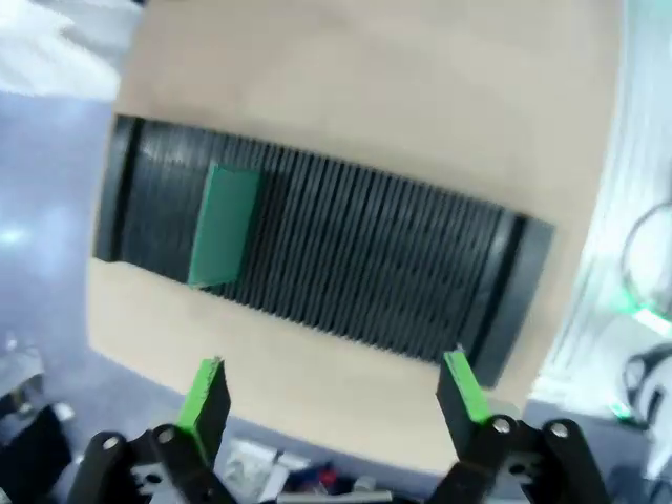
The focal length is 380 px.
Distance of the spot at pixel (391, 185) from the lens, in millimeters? 360 mm.
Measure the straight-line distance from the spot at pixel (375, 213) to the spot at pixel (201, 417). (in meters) 0.288 m.
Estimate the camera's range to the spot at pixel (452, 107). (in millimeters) 362 mm.
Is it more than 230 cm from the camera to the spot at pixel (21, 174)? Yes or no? No.
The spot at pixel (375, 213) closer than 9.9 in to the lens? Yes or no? No.
